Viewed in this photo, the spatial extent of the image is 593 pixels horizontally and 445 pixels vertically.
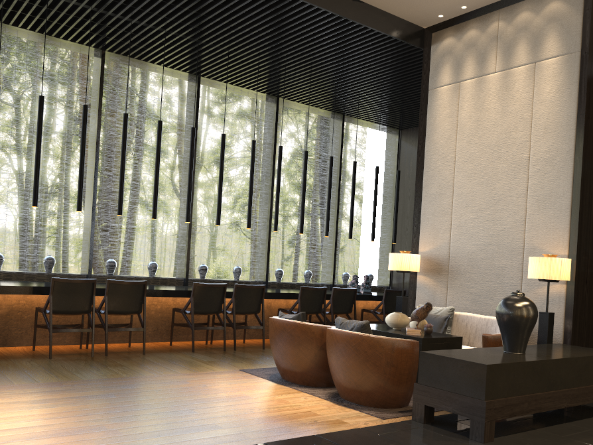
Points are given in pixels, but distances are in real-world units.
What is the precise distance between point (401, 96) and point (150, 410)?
7.12 metres

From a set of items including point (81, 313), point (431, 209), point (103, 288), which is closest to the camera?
point (81, 313)

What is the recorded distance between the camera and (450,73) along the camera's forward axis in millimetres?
7241

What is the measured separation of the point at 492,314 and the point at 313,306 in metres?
2.53

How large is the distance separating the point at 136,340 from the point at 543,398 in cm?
490

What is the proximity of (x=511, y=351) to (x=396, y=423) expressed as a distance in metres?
1.10

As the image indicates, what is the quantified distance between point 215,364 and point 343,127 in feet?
20.3

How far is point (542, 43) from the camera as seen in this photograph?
6.31 m

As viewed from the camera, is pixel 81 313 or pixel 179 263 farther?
pixel 179 263

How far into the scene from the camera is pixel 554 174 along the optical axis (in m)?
6.03

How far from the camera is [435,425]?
4.15m

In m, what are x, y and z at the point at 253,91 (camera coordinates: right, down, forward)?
(-0.72, -2.16, 9.91)

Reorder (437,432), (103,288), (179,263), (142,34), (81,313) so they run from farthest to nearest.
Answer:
(179,263) > (142,34) > (103,288) > (81,313) > (437,432)

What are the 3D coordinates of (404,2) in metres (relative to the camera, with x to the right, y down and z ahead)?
(1.24, -2.51, 6.96)

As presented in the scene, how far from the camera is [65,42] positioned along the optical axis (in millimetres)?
8125

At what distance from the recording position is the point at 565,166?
234 inches

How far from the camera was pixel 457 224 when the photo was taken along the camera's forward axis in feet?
22.7

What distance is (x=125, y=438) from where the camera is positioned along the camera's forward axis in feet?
11.3

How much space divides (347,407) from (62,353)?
132 inches

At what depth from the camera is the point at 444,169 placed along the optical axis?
7.16 metres

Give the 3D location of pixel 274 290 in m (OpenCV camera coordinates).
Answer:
(-0.33, 1.04, 8.95)

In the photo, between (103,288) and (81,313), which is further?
(103,288)

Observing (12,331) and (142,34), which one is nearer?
(12,331)
